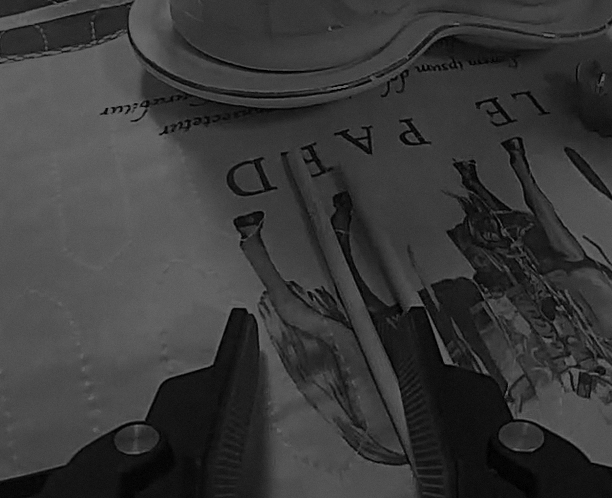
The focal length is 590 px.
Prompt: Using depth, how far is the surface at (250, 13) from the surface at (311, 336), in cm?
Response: 8.4

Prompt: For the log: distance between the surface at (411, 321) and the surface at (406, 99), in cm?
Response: 9.5

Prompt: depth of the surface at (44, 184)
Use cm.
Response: 15.9

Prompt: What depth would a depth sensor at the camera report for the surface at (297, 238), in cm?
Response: 15.1

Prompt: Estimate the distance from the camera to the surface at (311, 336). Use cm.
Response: 13.3

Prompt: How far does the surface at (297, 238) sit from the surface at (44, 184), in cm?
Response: 7.6

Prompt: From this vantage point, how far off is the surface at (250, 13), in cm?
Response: 14.6

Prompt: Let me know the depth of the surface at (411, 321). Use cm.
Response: 11.6

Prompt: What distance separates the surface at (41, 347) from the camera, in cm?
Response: 12.8

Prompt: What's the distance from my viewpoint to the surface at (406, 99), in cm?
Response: 18.6

